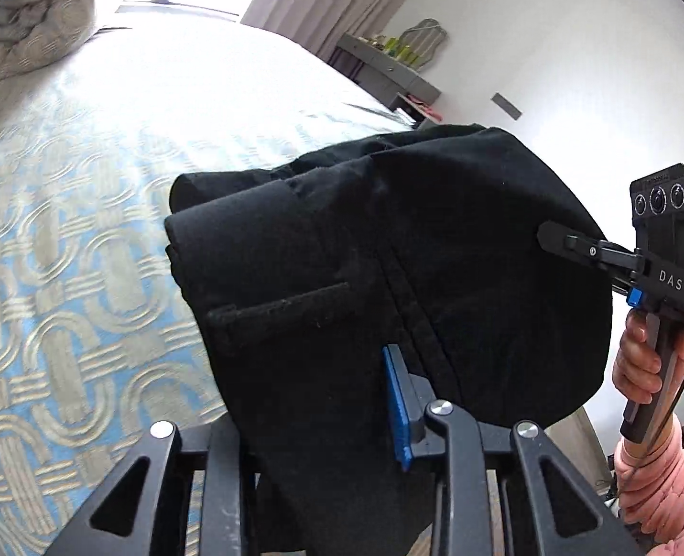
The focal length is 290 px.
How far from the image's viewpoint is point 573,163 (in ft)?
5.440

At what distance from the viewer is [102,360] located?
141 millimetres

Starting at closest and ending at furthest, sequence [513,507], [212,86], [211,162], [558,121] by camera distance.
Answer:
[513,507] < [211,162] < [212,86] < [558,121]

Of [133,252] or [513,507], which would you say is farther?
[133,252]

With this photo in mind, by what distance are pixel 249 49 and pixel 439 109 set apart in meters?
2.266

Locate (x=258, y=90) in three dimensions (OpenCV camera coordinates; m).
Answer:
(-0.163, -0.368, 0.477)

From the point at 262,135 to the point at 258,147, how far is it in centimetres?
4.0

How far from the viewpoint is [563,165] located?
5.654ft

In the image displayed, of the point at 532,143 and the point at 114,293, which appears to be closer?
the point at 114,293

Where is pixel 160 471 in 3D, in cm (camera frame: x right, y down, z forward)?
(-4.4, 4.7, 5.0)

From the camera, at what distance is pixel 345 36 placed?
2377 millimetres

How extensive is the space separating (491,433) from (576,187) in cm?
252.9

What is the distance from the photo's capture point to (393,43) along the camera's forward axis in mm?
2326

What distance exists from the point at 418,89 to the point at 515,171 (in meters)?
2.587

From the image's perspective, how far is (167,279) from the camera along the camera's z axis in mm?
201

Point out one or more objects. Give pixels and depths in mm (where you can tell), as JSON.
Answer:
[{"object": "grey shelf", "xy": [385, 69], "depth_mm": 2191}, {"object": "black pants", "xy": [404, 246]}]

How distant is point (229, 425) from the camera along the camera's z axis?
0.074 meters

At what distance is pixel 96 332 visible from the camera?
14.8cm
